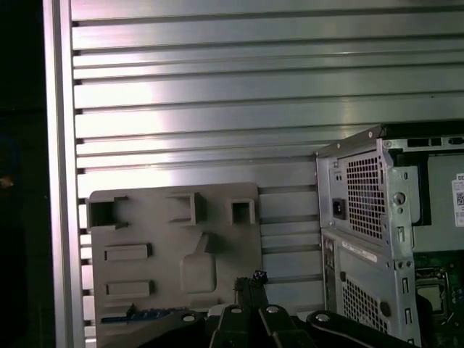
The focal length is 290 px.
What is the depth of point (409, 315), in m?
0.210
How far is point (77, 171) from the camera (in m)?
0.382
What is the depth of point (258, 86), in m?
0.386
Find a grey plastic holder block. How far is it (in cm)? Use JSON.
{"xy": [189, 239], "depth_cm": 37.1}
